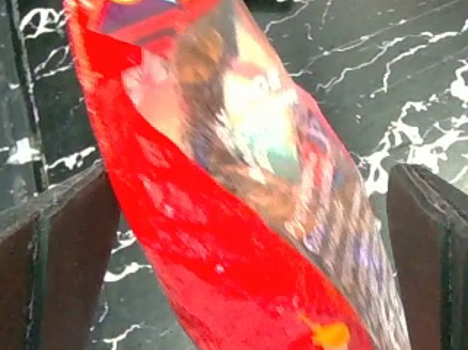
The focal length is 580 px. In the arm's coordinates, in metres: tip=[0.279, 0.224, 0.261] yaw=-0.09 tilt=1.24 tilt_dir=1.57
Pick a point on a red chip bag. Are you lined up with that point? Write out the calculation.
Red chip bag: at (241, 191)
Where the gripper would land if lowered straight down: (254, 173)
Offset right in the picture ~ 0.001 m
Offset up in the picture ~ -0.008 m
Picture right, in the arm's axes = (cos(yaw), sin(yaw)) = (cos(-0.09), sin(-0.09)) = (0.996, -0.090)
Picture up, in the arm's axes = (-sin(yaw), cos(yaw)) = (0.090, 0.996)
Move = offset right * picture right + offset up * picture up = 0.001 * (0.996, -0.090) + (-0.008) * (0.090, 0.996) = (0.000, -0.008) m
New position = tip + move = (0.279, 0.224) + (0.000, -0.008) = (0.279, 0.216) m
Distance to move = sqrt(0.000**2 + (-0.008)**2) = 0.008 m
Lined up (within 0.02 m)? 0.008 < 0.02, so yes
